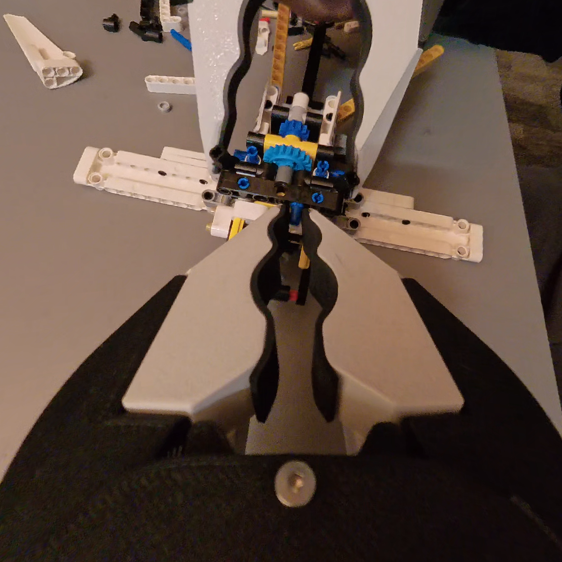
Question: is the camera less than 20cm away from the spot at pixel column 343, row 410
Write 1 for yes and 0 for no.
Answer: 1

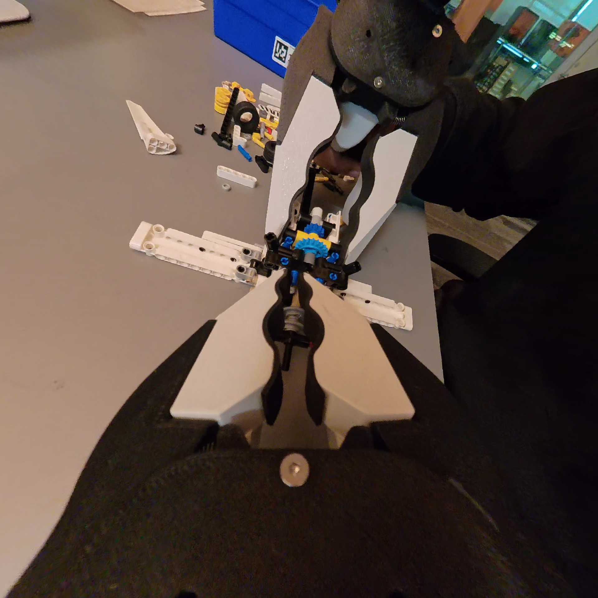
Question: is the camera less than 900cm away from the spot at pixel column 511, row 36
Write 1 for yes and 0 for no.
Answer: 1

